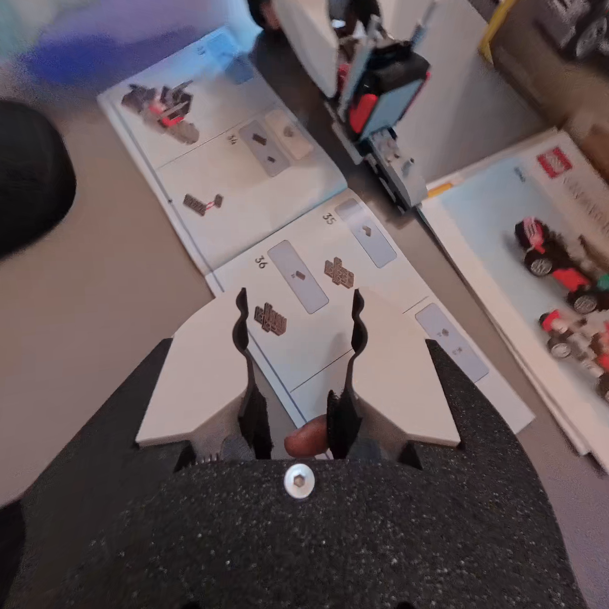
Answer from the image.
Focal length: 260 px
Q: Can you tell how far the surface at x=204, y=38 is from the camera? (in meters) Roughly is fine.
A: Maybe 0.23 meters.
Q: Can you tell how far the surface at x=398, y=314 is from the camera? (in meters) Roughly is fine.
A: Maybe 0.11 meters.
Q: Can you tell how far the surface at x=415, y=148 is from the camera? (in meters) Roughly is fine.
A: Maybe 0.20 meters.
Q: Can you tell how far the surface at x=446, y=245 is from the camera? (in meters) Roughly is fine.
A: Maybe 0.18 meters.
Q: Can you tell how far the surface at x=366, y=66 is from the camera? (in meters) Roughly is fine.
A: Maybe 0.14 meters.
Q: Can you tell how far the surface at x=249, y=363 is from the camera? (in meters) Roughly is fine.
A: Maybe 0.08 meters.
